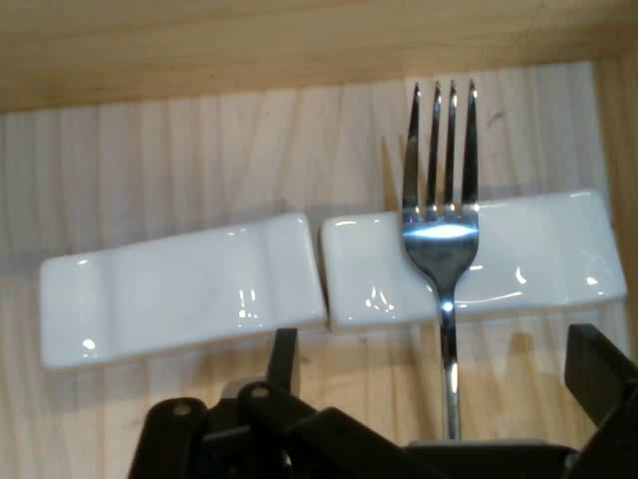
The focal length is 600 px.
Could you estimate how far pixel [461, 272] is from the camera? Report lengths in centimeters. 21.8 cm
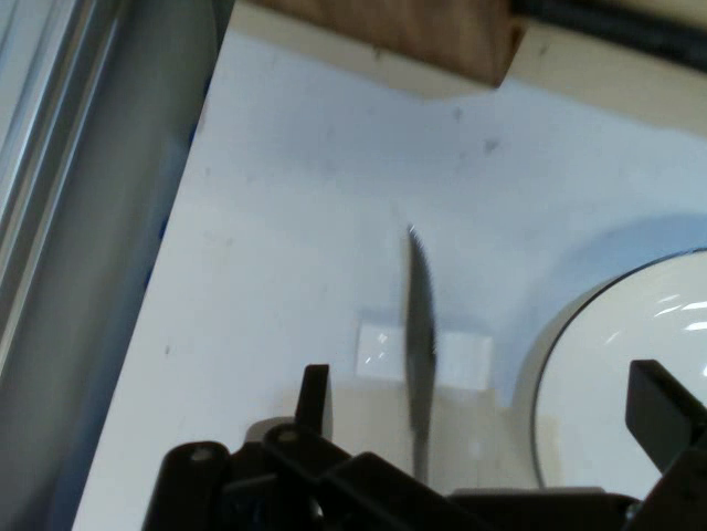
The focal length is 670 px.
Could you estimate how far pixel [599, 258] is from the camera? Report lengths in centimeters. 34.9 cm
